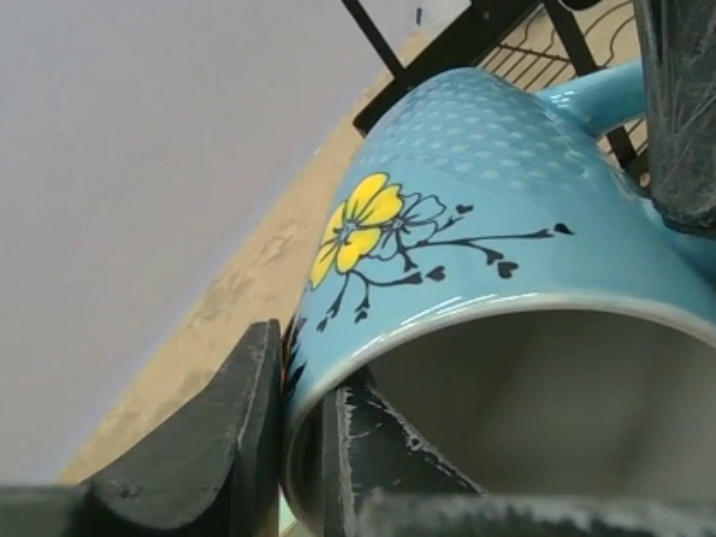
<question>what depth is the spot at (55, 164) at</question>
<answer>25.7 inches</answer>
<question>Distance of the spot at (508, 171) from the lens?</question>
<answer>5.0 inches</answer>
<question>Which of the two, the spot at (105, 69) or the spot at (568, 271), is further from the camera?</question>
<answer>the spot at (105, 69)</answer>
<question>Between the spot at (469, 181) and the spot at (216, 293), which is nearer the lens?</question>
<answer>the spot at (469, 181)</answer>
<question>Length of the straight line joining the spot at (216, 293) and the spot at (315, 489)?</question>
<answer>26.1 inches</answer>
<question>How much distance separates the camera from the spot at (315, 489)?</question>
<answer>3.0 inches</answer>
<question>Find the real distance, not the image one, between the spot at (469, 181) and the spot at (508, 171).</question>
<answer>0.3 inches</answer>
